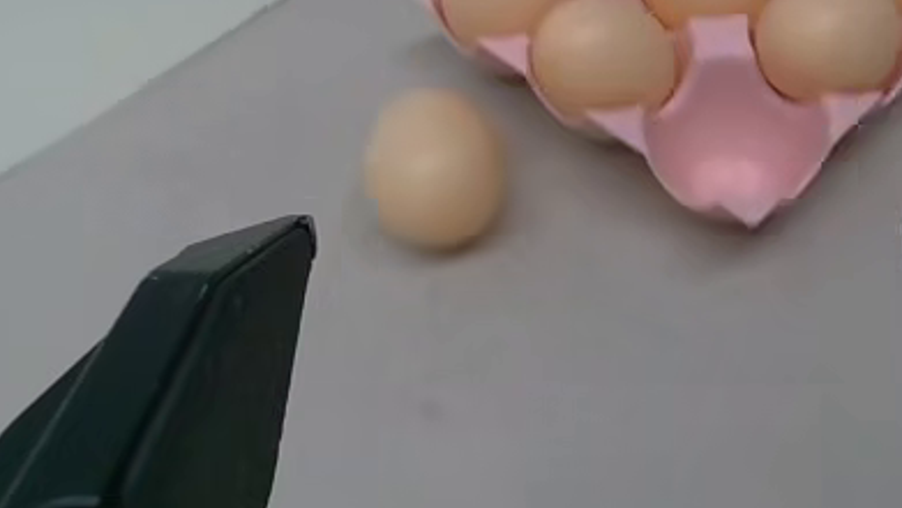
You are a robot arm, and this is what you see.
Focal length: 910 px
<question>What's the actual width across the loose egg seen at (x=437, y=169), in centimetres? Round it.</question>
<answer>4</answer>
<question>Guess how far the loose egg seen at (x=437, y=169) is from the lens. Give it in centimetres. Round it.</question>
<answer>24</answer>
